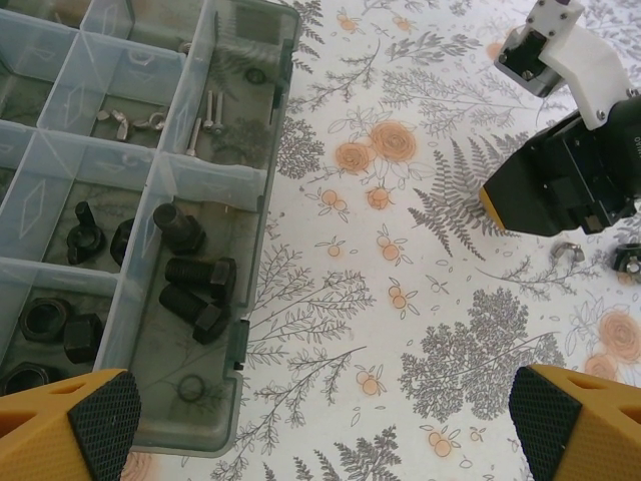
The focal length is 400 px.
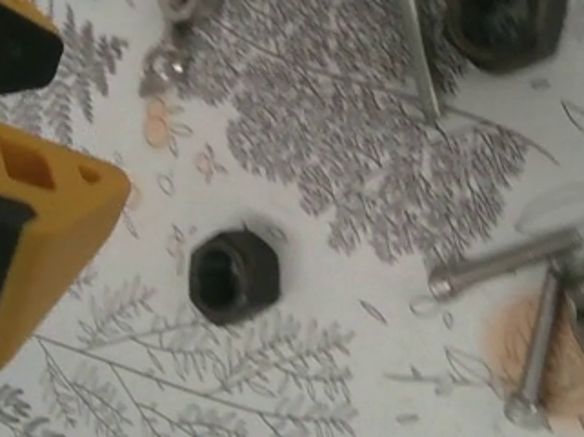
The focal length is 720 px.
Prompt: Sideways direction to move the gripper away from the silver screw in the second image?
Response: Left.

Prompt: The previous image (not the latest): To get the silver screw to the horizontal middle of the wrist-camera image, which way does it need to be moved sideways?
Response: Right.

